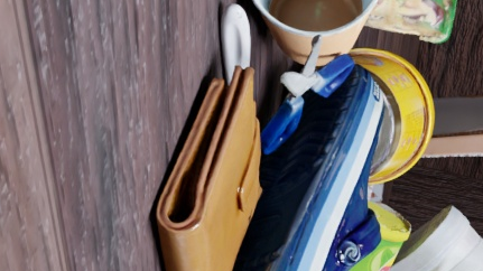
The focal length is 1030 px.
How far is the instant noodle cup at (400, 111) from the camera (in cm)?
84.5
